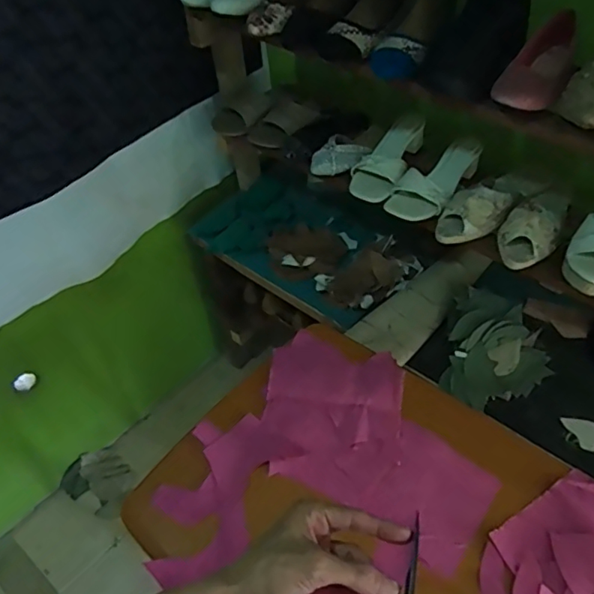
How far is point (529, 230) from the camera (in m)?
0.875
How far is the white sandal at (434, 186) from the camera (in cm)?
98.2
